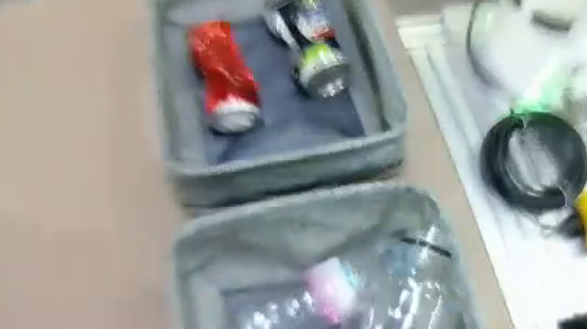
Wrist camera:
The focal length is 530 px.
From this photo, how wide is the red can at 225,77?
a: 4.8 cm b: 2.3 cm
a
